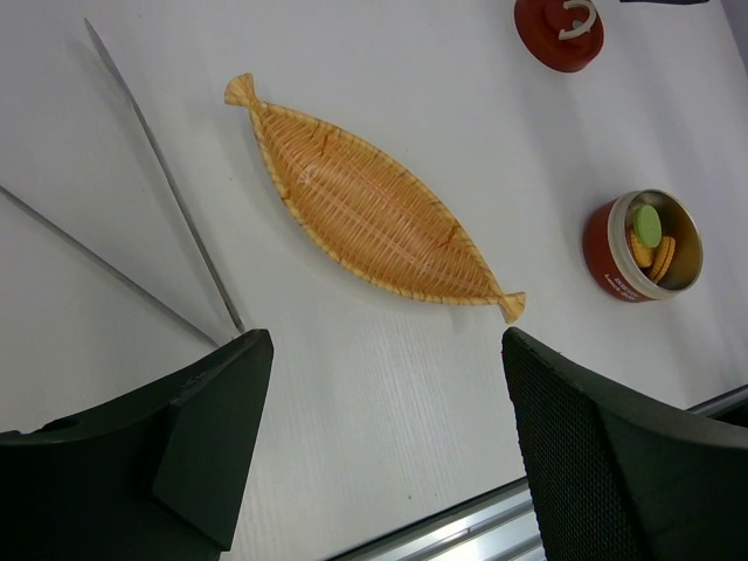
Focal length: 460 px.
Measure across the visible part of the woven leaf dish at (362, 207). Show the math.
Physical size ≈ 25.3 cm
Edge pixels: (225, 96), (480, 304)
Size in the image = √((480 - 225)² + (304 - 96)²) = 329 px
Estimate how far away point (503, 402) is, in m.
0.419
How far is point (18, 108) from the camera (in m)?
0.328
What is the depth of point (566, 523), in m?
0.095
